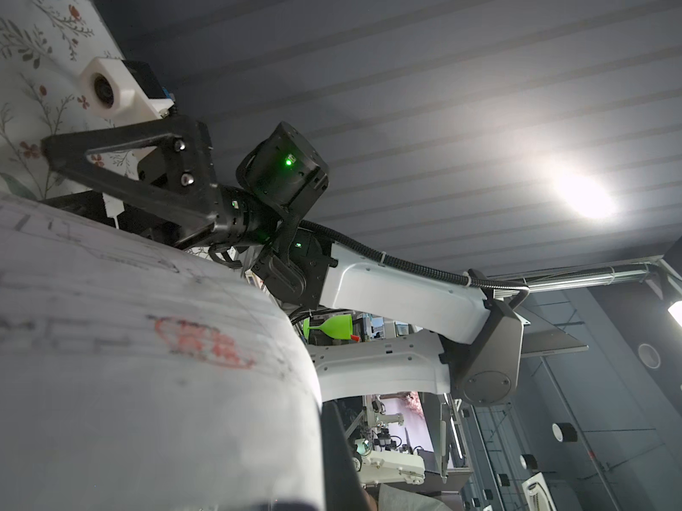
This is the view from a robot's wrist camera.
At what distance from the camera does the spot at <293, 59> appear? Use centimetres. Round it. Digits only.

40

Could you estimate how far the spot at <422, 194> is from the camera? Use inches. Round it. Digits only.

23

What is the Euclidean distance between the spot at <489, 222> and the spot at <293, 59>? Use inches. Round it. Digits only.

19

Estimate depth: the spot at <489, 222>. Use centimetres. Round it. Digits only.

64

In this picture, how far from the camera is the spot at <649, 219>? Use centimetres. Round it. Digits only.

66

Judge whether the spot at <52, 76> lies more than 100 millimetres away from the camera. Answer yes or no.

yes

